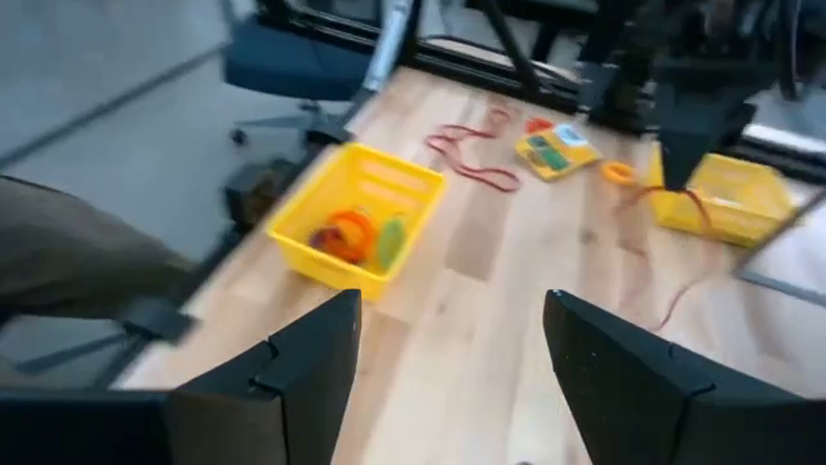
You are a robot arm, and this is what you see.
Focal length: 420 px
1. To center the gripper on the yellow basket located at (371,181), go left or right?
left
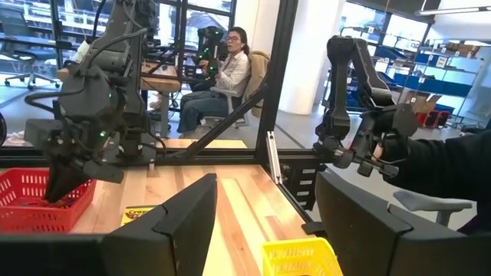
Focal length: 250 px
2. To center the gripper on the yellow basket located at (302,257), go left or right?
right
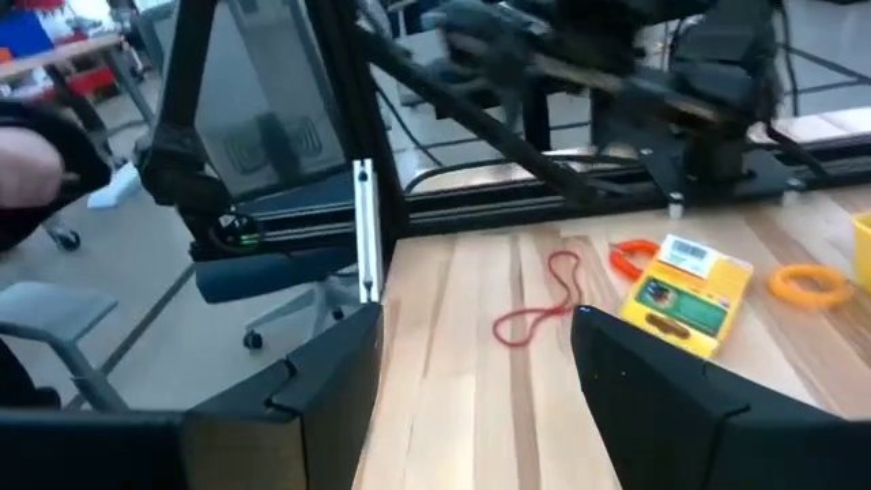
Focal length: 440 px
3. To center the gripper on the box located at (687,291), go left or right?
right
